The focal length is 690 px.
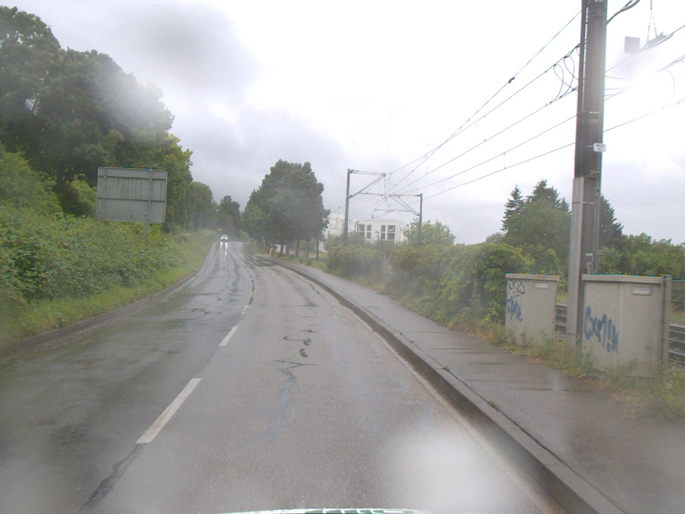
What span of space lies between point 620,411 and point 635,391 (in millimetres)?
870

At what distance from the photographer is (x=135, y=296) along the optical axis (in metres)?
18.9

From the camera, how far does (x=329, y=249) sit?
44697mm

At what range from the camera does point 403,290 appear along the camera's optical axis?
71.0 feet

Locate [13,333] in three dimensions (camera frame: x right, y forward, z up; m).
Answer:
(-5.15, 10.70, -1.14)

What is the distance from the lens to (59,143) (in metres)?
42.0

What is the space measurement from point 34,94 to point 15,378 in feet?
111

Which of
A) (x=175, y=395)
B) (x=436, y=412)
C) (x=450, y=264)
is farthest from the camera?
(x=450, y=264)

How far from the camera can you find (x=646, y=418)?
6.31 metres

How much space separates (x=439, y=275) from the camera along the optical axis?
1721cm

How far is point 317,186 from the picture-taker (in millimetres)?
75442

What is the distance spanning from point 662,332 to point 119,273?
17027mm

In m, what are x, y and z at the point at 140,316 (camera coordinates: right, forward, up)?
(-5.84, 19.84, -1.64)

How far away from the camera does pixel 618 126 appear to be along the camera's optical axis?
8.74 m

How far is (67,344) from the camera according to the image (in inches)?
509

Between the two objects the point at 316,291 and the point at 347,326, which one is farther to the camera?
the point at 316,291

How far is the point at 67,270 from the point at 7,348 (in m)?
4.78

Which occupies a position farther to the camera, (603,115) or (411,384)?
(603,115)

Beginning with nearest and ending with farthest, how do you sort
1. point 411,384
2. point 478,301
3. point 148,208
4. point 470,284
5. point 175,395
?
point 175,395 < point 411,384 < point 478,301 < point 470,284 < point 148,208

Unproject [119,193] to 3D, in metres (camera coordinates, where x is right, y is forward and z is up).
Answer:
(-10.63, 32.64, 2.89)

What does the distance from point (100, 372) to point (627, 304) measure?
6.49 meters

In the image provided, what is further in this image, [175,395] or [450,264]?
[450,264]

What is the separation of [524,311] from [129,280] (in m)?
14.5
